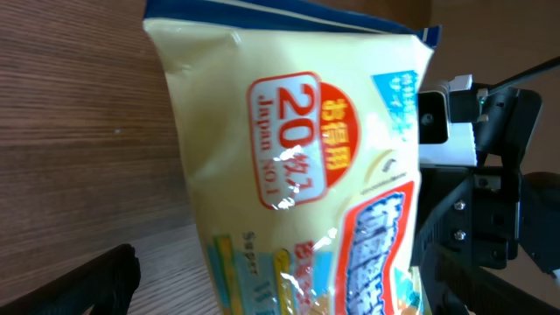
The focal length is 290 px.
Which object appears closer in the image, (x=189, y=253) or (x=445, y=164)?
(x=445, y=164)

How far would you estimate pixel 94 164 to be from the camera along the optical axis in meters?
0.19

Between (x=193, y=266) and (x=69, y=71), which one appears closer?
(x=69, y=71)

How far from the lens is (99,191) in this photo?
0.644 ft

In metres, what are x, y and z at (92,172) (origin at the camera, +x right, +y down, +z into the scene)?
(-0.128, 0.010, 0.191)

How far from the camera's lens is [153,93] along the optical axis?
21.5 cm

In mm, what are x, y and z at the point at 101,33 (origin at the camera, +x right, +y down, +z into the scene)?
(-116, -81, 182)

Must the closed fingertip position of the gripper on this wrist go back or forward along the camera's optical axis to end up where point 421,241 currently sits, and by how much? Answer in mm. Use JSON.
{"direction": "forward", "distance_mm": 66}

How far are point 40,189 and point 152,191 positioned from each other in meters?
0.07

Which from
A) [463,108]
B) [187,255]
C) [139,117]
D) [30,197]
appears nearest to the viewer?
[30,197]

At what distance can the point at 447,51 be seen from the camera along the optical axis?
0.73 meters

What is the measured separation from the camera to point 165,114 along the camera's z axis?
0.740 ft

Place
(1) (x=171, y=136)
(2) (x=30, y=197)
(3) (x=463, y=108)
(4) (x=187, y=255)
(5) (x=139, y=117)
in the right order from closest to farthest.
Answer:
1. (2) (x=30, y=197)
2. (3) (x=463, y=108)
3. (5) (x=139, y=117)
4. (1) (x=171, y=136)
5. (4) (x=187, y=255)

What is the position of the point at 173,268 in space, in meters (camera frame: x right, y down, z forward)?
(-0.096, 0.098, 0.253)

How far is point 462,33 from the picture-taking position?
28.18 inches

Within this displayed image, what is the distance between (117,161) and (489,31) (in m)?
0.85

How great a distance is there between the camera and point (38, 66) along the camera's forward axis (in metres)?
0.16

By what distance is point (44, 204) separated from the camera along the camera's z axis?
6.83 inches

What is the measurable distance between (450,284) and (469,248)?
134 millimetres

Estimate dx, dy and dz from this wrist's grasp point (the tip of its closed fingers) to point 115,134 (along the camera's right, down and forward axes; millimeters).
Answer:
(-116, -51, 103)

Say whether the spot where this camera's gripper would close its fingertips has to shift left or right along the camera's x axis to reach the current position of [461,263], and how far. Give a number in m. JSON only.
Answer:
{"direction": "right", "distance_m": 0.050}

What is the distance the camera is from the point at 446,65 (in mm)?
734

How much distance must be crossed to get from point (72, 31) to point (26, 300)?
0.559 ft

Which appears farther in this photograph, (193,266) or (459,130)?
(193,266)

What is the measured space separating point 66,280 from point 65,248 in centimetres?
15.1

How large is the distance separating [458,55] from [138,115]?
0.79 m

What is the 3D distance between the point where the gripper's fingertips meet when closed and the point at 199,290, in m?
0.23
